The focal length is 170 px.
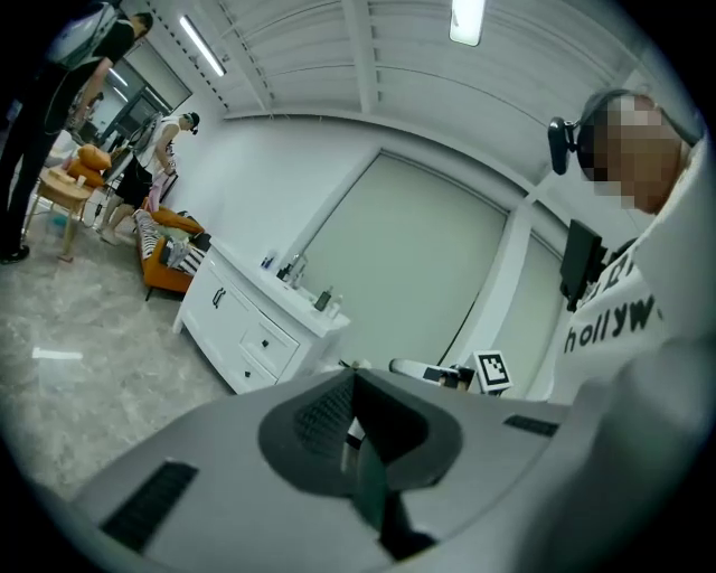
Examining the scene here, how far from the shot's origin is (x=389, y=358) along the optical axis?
1.330 meters

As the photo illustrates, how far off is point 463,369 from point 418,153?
202.4 centimetres

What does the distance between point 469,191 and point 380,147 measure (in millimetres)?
1105

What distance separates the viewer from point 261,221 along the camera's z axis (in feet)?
4.935

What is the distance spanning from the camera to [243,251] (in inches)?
58.01

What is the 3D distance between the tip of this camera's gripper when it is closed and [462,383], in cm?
20.3

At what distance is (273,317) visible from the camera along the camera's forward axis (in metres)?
0.781

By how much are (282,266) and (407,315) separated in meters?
1.170

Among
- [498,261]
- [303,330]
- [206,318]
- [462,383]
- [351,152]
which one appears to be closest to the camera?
[462,383]

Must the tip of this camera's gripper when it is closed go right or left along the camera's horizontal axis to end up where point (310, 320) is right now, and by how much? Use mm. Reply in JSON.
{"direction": "left", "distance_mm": 216}

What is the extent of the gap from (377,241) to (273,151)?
1878mm

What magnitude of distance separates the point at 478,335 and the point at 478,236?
36.72 inches

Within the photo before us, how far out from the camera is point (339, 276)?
1.477 metres

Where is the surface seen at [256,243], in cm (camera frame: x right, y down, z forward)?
(-97.5, -42.4, 146.2)

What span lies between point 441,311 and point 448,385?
4.119ft

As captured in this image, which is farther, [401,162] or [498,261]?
[401,162]

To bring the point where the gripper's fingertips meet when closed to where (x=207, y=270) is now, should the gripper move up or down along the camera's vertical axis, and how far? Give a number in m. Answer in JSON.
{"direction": "up", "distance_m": 0.166}

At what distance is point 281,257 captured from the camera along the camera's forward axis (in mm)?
1376

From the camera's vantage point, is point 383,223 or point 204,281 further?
point 383,223

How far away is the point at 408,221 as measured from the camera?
1.481 m

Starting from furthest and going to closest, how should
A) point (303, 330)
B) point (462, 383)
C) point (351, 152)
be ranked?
point (351, 152) > point (303, 330) > point (462, 383)

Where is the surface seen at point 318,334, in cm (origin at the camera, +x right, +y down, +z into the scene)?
(-17.1, 20.3, 70.5)

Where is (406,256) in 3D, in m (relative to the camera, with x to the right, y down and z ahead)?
(0.429, -0.267, 1.435)

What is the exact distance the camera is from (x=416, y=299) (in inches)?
54.17

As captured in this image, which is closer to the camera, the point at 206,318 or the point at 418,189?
the point at 206,318

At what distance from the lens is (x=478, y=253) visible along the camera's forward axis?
1364mm

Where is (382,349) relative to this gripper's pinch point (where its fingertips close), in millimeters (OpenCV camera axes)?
(194, 469, 1239)
